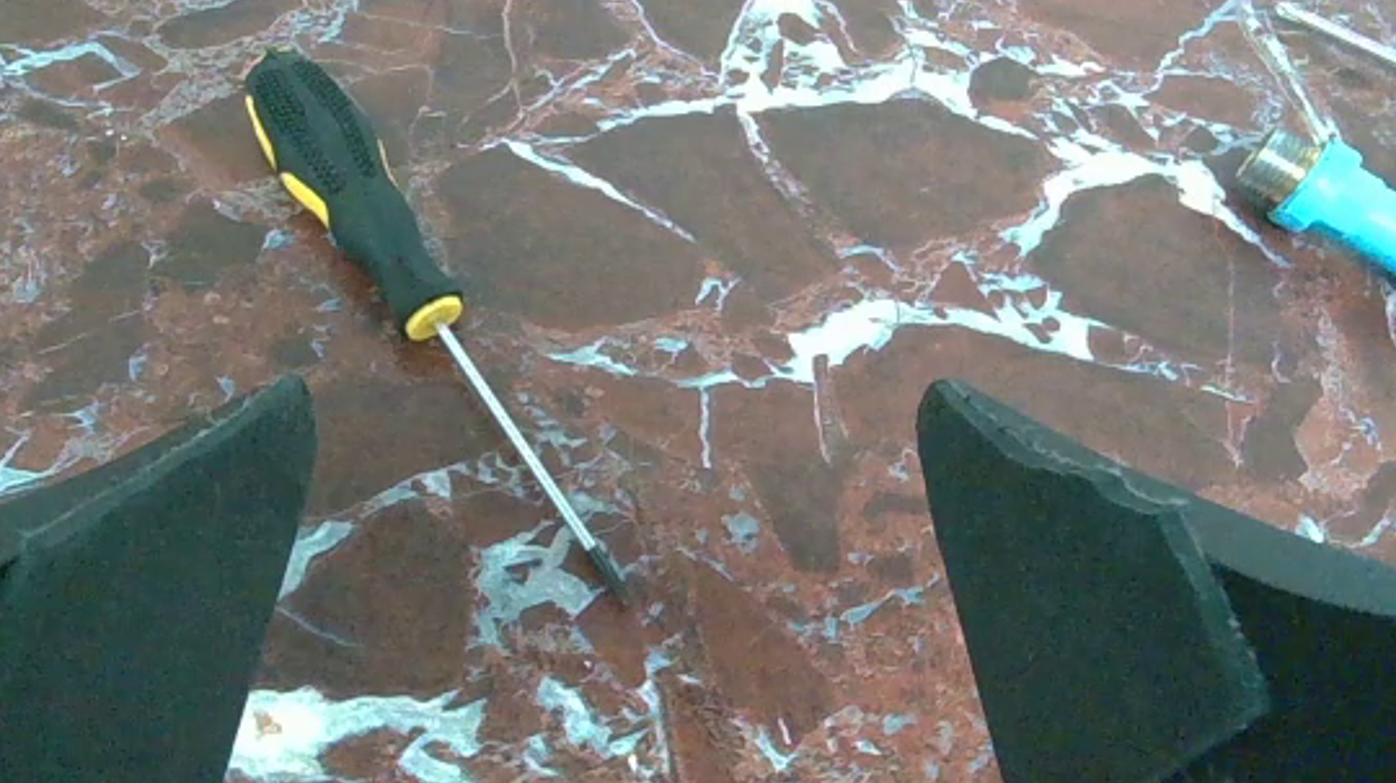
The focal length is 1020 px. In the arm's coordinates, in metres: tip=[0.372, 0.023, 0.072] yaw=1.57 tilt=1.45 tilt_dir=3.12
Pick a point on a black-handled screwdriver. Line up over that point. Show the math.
Black-handled screwdriver: pixel (319, 143)
Going straight down, the gripper lands at: (541, 556)
Gap right in the picture ≈ -0.057 m
Gap up in the picture ≈ 0.089 m
Picture right, in the arm's axes = (cos(yaw), sin(yaw)) = (cos(1.57), sin(1.57)) = (0.001, 1.000)
Picture up, in the arm's axes = (-sin(yaw), cos(yaw)) = (-1.000, 0.001)
Move = gap right × picture right + gap up × picture up = -0.057 × (0.001, 1.000) + 0.089 × (-1.000, 0.001) = (-0.089, -0.057) m
Target = tip + move = (0.372, 0.023) + (-0.089, -0.057) = (0.283, -0.034) m
Length of the move = √((-0.089)² + (-0.057)²) = 0.106 m
Lined up already (within 0.02 m)? 0.106 ≥ 0.02, so no
